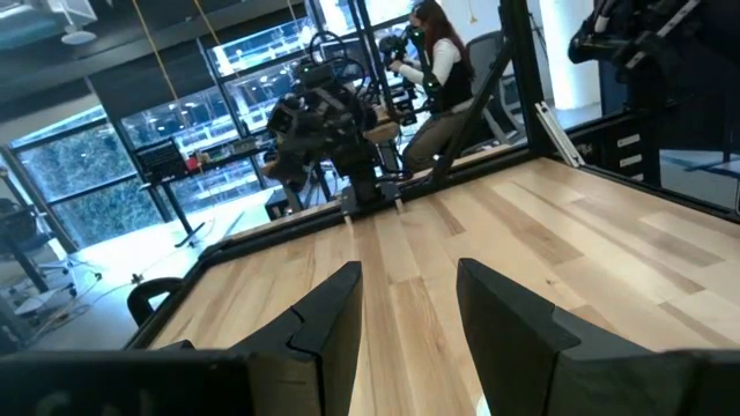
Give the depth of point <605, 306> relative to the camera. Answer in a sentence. The image puts point <605, 306> at a depth of 332mm.
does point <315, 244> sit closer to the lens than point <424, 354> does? no
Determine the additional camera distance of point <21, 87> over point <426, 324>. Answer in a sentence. The range offset of point <21, 87> beyond point <426, 324> is 3792mm.
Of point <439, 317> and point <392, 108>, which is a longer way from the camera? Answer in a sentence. Of the pair point <439, 317> and point <392, 108>, the one farther out is point <392, 108>.
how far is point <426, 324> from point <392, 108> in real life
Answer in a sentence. The vector from point <392, 108> to point <426, 324> has a length of 2047mm.
